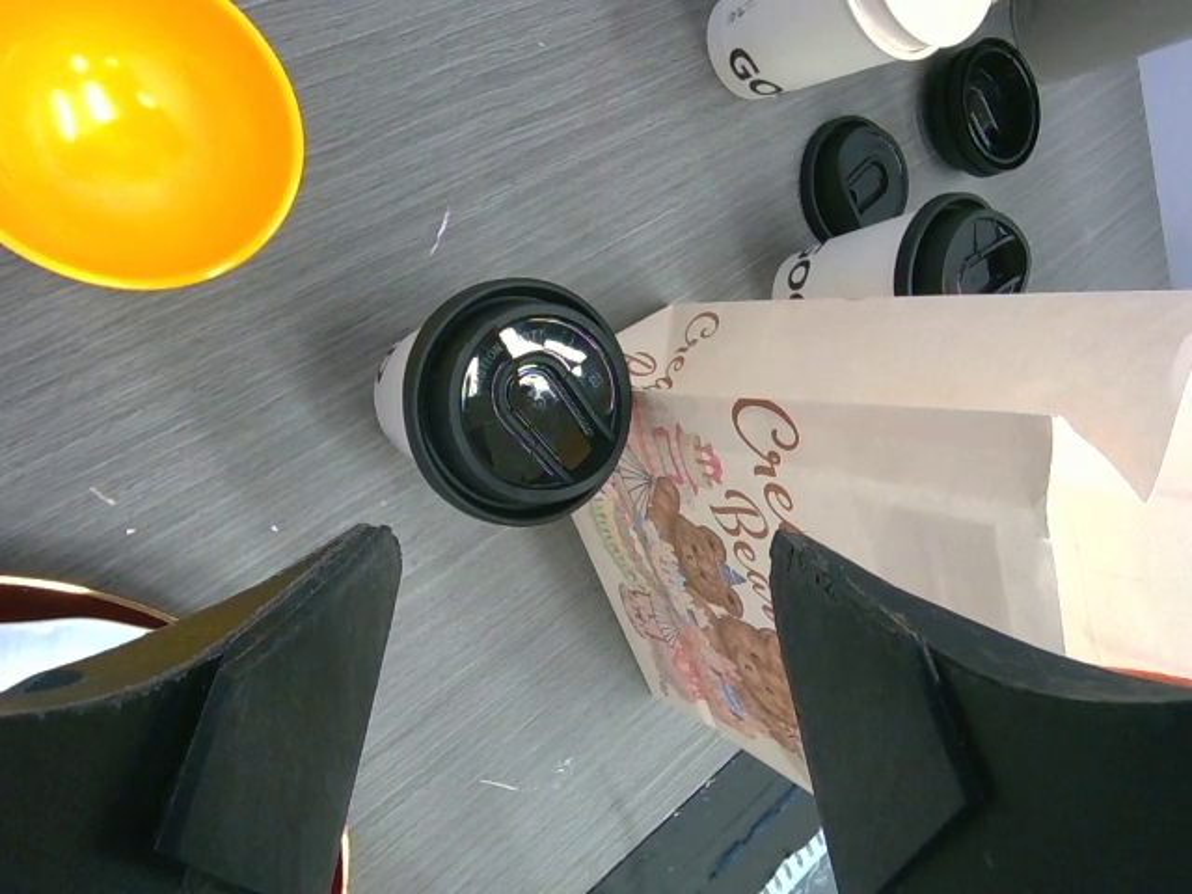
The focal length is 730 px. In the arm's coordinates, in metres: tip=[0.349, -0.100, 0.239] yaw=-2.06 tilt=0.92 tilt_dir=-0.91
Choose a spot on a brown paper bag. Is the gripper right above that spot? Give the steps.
Brown paper bag: pixel (988, 447)
Going straight down, the gripper lands at: (426, 486)
Gap right in the image ≈ 0.091 m
Gap up in the image ≈ 0.018 m
Image right, in the arm's axes = (cos(yaw), sin(yaw)) = (cos(-2.06), sin(-2.06)) = (-0.470, -0.883)
Image up, in the arm's axes = (-sin(yaw), cos(yaw)) = (0.883, -0.470)
Move = gap right · image right + gap up · image up = 0.091 · (-0.470, -0.883) + 0.018 · (0.883, -0.470) = (-0.027, -0.089) m
New position = tip + move = (0.349, -0.100) + (-0.027, -0.089) = (0.322, -0.189) m
Distance to move = √((-0.027)² + (-0.089)²) = 0.093 m
Lined up (within 0.02 m)? 0.093 ≥ 0.02, so no
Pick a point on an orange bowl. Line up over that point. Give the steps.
Orange bowl: pixel (151, 121)
Going straight down, the gripper lands at: (426, 486)
Gap right in the image ≈ -0.080 m
Gap up in the image ≈ 0.135 m
Image right, in the arm's axes = (cos(yaw), sin(yaw)) = (cos(-2.06), sin(-2.06)) = (-0.470, -0.883)
Image up, in the arm's axes = (-sin(yaw), cos(yaw)) = (0.883, -0.470)
Move = gap right · image right + gap up · image up = -0.080 · (-0.470, -0.883) + 0.135 · (0.883, -0.470) = (0.157, 0.007) m
New position = tip + move = (0.349, -0.100) + (0.157, 0.007) = (0.506, -0.093) m
Distance to move = √(0.157² + 0.007²) = 0.157 m
Already lined up (within 0.02 m)? 0.157 ≥ 0.02, so no
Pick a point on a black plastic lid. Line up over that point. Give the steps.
Black plastic lid: pixel (853, 177)
Going straight down, the gripper lands at: (426, 486)
Gap right in the image ≈ 0.304 m
Gap up in the image ≈ 0.172 m
Image right, in the arm's axes = (cos(yaw), sin(yaw)) = (cos(-2.06), sin(-2.06)) = (-0.470, -0.883)
Image up, in the arm's axes = (-sin(yaw), cos(yaw)) = (0.883, -0.470)
Move = gap right · image right + gap up · image up = 0.304 · (-0.470, -0.883) + 0.172 · (0.883, -0.470) = (0.009, -0.349) m
New position = tip + move = (0.349, -0.100) + (0.009, -0.349) = (0.358, -0.449) m
Distance to move = √(0.009² + (-0.349)²) = 0.349 m
Already lined up (within 0.02 m)? 0.349 ≥ 0.02, so no
